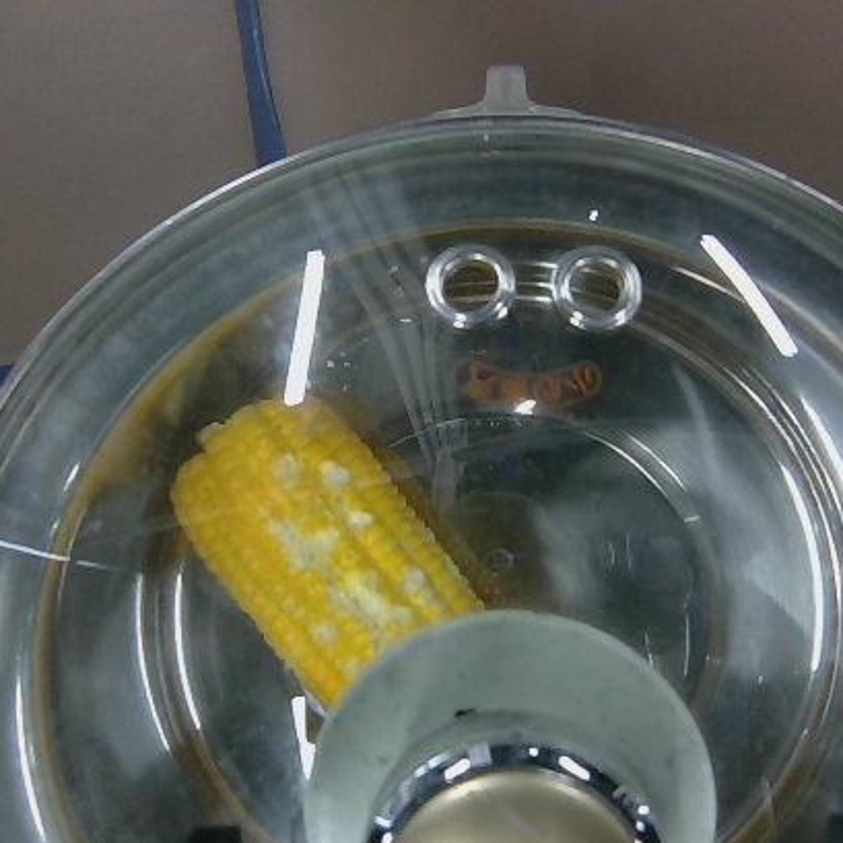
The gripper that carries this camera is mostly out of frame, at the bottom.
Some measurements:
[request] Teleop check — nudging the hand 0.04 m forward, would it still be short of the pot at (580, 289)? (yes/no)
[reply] yes
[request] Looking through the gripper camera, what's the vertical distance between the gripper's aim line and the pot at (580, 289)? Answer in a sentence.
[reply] In the tool frame, the up-or-down offset from the tool line to the pot at (580, 289) is 0.097 m up.
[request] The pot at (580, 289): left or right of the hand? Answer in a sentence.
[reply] To reach the pot at (580, 289), the hand has to go right.
